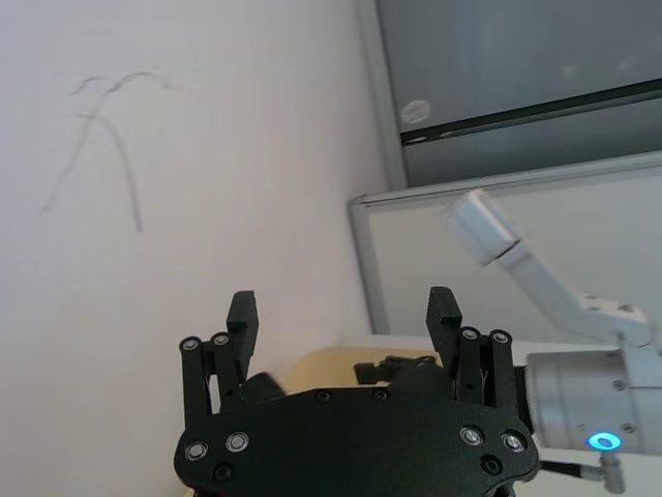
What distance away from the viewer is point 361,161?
86.0cm

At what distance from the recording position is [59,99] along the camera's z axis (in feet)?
0.972

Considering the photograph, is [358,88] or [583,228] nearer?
[583,228]

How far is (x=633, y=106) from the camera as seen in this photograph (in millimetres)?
859

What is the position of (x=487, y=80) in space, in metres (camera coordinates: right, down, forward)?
(0.362, -0.389, 0.928)

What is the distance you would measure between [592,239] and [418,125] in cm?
47.8

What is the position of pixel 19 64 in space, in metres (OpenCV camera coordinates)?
(-0.210, -0.125, 0.273)

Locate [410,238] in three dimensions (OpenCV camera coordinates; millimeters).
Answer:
(161, -23, 817)

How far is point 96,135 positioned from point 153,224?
0.089 m

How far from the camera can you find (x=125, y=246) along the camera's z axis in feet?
1.144

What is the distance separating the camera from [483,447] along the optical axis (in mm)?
103

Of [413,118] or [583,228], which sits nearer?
[583,228]

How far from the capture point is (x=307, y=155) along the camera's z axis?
25.15 inches

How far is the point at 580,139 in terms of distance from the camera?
0.911m

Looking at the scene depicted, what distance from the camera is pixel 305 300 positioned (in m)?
0.634

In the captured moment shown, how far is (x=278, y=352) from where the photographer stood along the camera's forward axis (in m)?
0.567

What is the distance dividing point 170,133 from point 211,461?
1.163ft

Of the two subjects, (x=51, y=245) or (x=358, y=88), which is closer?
(x=51, y=245)

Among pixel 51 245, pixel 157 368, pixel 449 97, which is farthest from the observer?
pixel 449 97

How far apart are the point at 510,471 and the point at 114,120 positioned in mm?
365

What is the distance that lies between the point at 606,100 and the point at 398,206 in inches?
20.68

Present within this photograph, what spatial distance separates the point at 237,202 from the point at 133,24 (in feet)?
0.663

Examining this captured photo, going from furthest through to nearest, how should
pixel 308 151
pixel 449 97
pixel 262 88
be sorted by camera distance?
pixel 449 97 > pixel 308 151 > pixel 262 88
